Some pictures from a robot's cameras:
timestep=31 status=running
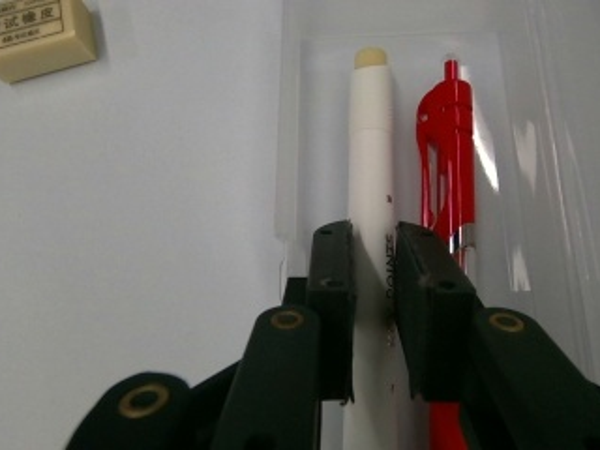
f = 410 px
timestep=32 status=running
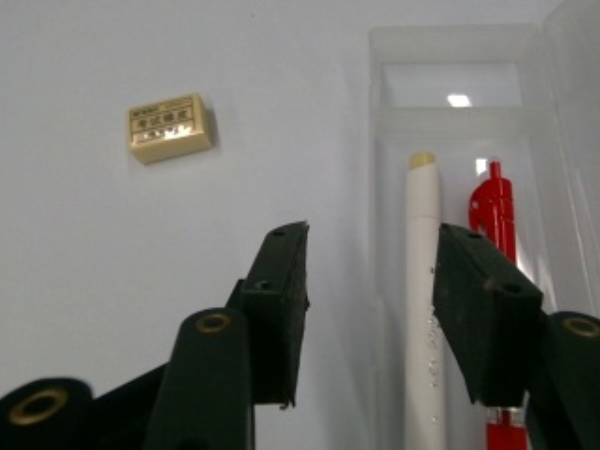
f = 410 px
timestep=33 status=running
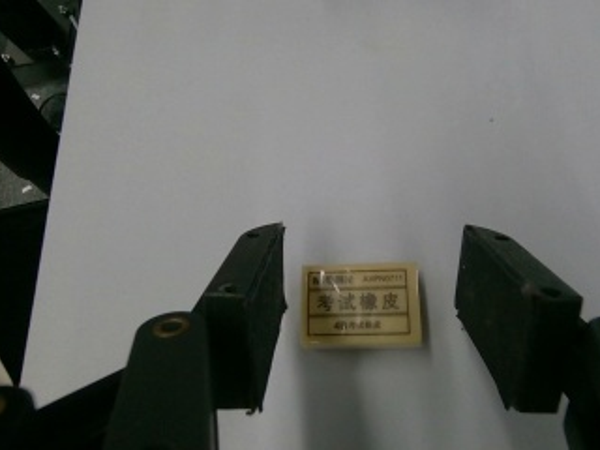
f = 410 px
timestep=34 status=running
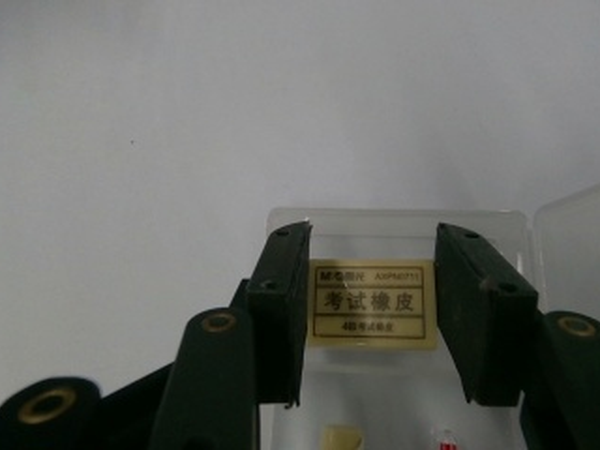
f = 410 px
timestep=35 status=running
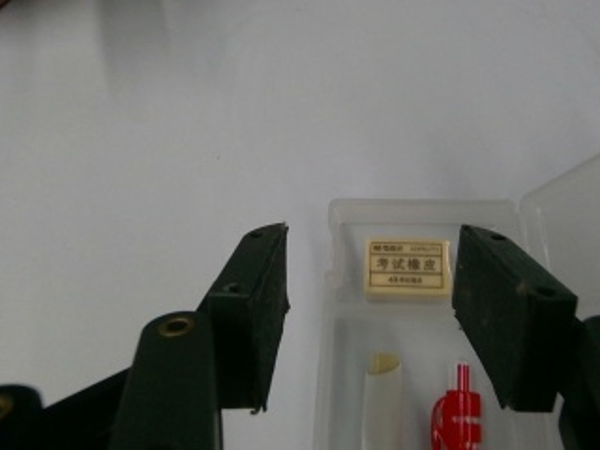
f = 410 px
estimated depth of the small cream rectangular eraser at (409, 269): 15.0 cm.
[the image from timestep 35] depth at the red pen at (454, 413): 13.2 cm.
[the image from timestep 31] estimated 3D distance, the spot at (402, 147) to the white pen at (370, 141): 3.2 cm.
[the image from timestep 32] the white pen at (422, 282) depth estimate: 14.9 cm.
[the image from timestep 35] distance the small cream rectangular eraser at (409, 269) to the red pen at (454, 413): 5.1 cm.
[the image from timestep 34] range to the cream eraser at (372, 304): 8.6 cm.
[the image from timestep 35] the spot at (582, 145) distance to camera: 17.3 cm.
